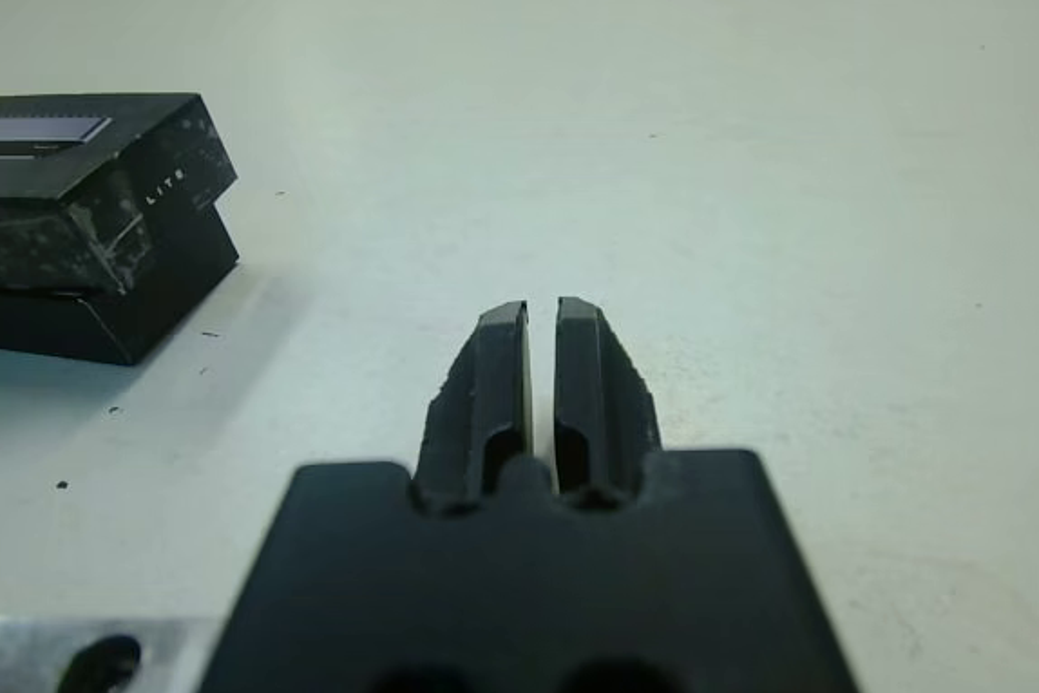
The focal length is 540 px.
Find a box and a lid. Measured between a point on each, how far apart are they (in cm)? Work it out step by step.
Box: at (95, 297), depth ≈ 12.3 cm
Lid: at (76, 169), depth ≈ 11.4 cm
Offset across the image ≈ 2.7 cm
Depth offset = 12.3 − 11.4 = 0.9 cm
Straight-line distance = √(offset across the image² + depth offset²) = √(2.7² + 0.9²) = 2.8 cm
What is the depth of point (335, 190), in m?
0.20
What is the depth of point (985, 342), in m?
0.14
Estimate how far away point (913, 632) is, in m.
0.09
